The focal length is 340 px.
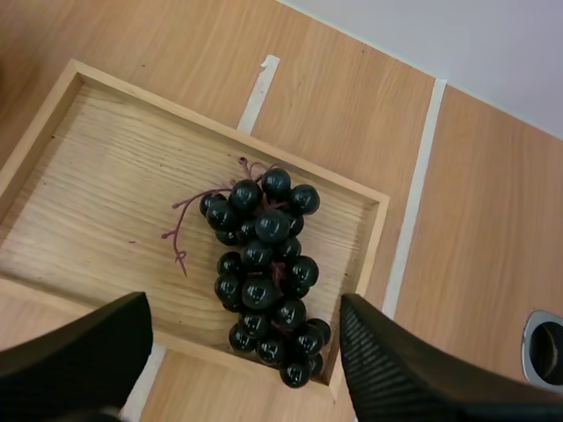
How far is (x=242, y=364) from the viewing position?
0.23m

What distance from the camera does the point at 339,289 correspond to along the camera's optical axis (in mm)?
270

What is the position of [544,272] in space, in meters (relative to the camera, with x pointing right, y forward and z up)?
(0.253, 0.329, -0.057)

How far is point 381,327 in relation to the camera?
0.09 m

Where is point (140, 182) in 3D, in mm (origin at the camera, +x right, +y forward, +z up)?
(-105, 250, 23)

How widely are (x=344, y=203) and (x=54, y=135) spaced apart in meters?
0.22

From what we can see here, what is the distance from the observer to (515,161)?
0.35 m

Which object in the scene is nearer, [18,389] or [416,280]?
[18,389]

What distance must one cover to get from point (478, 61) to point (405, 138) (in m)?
0.10

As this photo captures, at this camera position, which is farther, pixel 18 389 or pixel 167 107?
pixel 167 107

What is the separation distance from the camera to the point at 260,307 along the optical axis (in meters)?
0.21

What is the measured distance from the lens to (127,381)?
0.329 ft

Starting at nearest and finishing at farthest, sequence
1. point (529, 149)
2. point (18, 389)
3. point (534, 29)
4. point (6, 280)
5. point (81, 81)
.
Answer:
1. point (18, 389)
2. point (6, 280)
3. point (81, 81)
4. point (534, 29)
5. point (529, 149)

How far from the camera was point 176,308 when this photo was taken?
240 millimetres

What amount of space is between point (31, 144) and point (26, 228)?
0.183ft

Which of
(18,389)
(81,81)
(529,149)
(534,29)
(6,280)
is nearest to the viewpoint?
(18,389)

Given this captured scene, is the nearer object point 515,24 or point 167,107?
point 167,107

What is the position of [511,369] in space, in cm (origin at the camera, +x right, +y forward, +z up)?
(20.2, 30.1, -13.9)

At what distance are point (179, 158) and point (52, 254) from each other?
0.355 ft

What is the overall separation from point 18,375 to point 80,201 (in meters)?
0.20

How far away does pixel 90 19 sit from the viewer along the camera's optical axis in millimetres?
273

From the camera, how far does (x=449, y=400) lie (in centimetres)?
5.4

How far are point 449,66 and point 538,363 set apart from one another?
28.9cm
